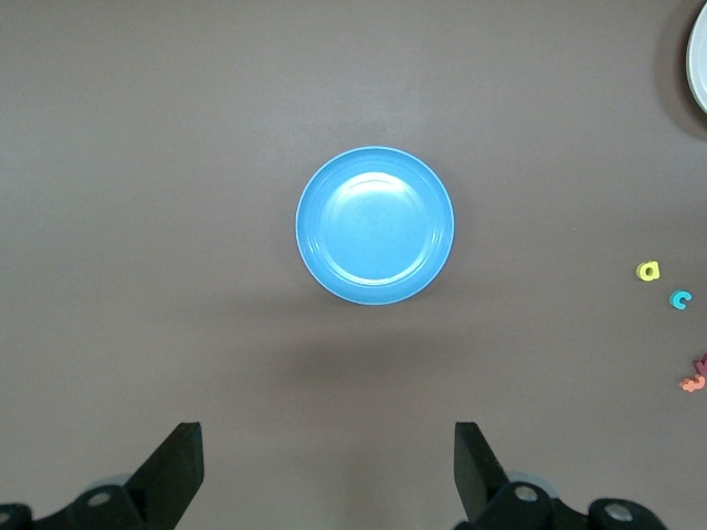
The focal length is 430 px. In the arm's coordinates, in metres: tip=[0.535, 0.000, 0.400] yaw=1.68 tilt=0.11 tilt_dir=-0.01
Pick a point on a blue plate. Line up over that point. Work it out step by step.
Blue plate: pixel (373, 225)
Where the gripper would land: (352, 257)
Offset right in the picture ≈ 0.028 m
Offset up in the picture ≈ 0.040 m
Picture right, in the arm's axes = (cos(yaw), sin(yaw)) = (cos(1.68), sin(1.68)) = (-0.109, 0.994)
Picture up, in the arm's axes = (-sin(yaw), cos(yaw)) = (-0.994, -0.109)
Move = offset right × picture right + offset up × picture up = 0.028 × (-0.109, 0.994) + 0.040 × (-0.994, -0.109) = (-0.043, 0.023) m
New position = tip + move = (0.535, 0.000) + (-0.043, 0.023) = (0.492, 0.023) m
Length of the move = √((-0.043)² + 0.023²) = 0.049 m
Lined up before the move (within 0.02 m)? 0.049 ≥ 0.02, so no
